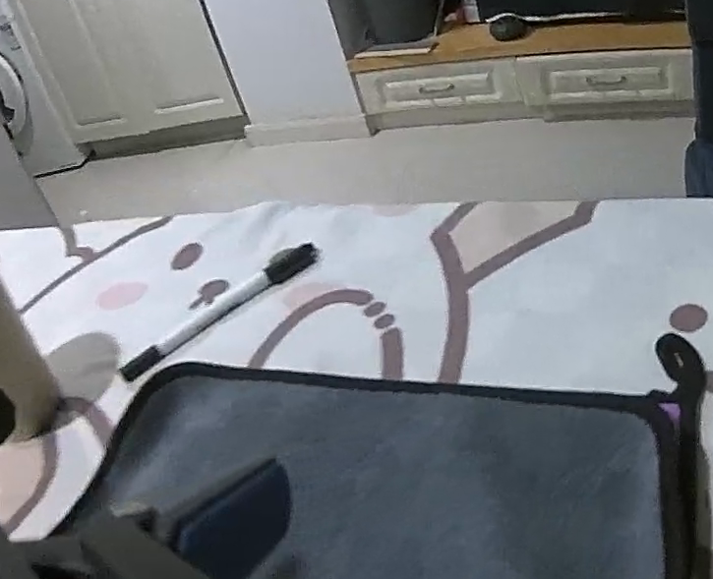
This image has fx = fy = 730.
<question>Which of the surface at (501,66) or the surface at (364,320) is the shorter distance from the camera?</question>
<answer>The surface at (364,320) is nearer the lens.</answer>
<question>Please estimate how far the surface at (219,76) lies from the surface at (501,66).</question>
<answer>They're about 96.4 cm apart.</answer>
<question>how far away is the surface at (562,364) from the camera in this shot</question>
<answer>Estimated at 34.1 cm.</answer>
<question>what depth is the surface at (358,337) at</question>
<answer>The camera is 40.3 cm from the surface at (358,337).</answer>
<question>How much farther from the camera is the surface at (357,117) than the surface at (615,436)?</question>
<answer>190.4 cm farther.</answer>
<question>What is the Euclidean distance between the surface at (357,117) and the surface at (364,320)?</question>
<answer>That's roughly 186.2 cm.</answer>
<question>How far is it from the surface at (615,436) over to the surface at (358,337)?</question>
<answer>Around 15.9 cm, point to point.</answer>
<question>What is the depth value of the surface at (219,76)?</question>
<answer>Around 234.9 cm.</answer>
